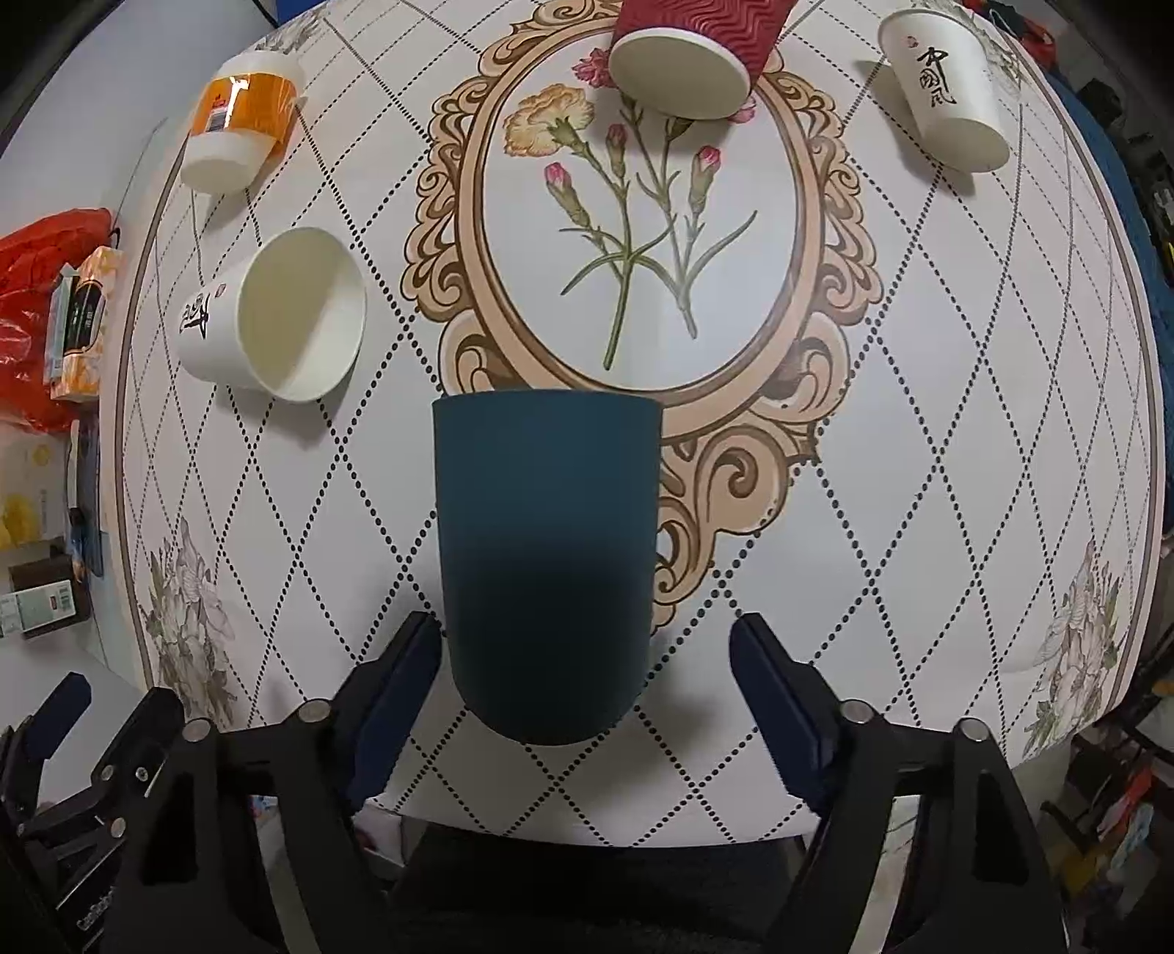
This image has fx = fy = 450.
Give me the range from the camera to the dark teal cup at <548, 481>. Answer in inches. Somewhere near 4.2 inches.
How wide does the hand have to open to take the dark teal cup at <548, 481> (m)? Maybe 0.060 metres.
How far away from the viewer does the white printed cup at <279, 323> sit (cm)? Maybe 14.1 centimetres.
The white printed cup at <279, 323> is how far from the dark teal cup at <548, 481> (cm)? About 13.6 centimetres apart.
